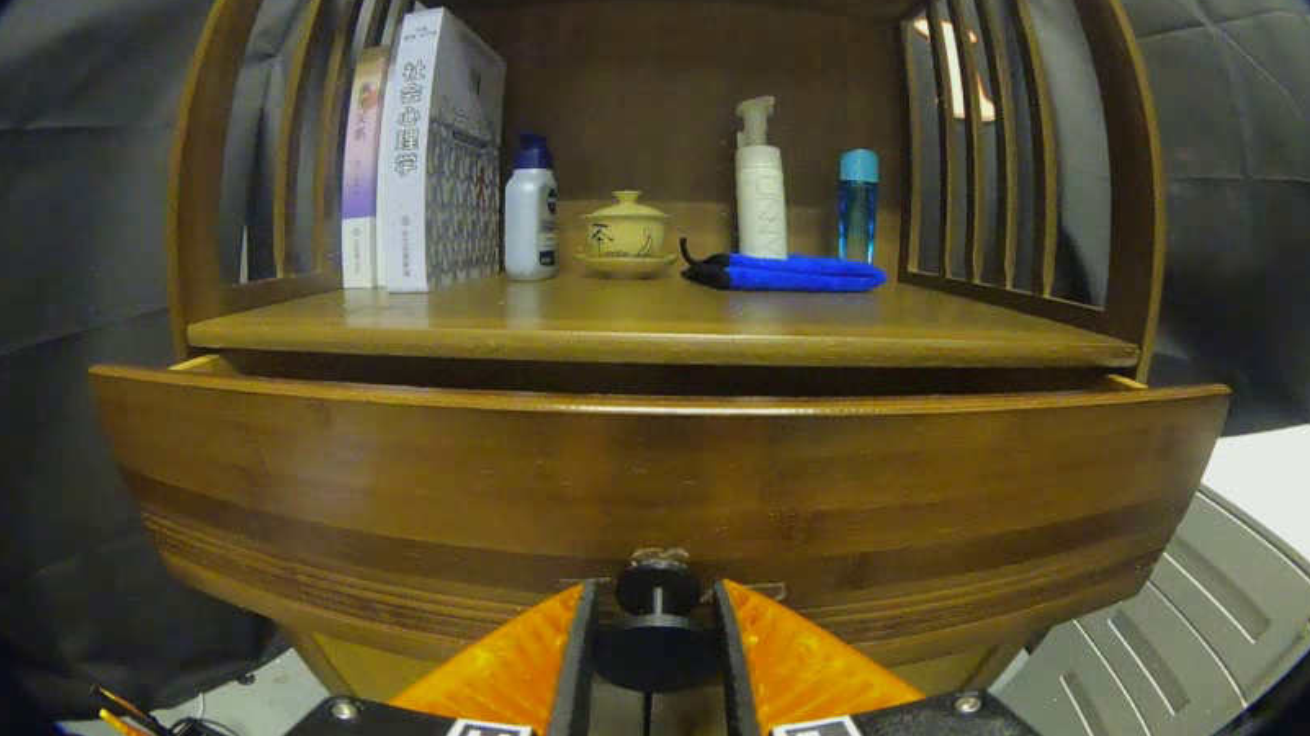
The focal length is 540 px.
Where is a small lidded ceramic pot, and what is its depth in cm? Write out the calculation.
Position in the image: (625, 233)
Edge pixels: (584, 234), (668, 234)
Apparent size = 668 - 584 = 84 px
Actual size ≈ 6.8 cm
Depth = focal length · actual size / apparent size = 540 · 6.8 / 84 = 43.7 cm
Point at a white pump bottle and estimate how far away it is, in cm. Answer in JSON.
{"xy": [758, 184], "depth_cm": 44.0}
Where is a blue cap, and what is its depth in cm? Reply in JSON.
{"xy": [533, 154], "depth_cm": 39.3}
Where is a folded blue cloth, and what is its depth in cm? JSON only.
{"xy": [787, 272], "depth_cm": 37.8}
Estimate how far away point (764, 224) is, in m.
0.447
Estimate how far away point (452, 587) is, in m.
0.167
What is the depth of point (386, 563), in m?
0.167
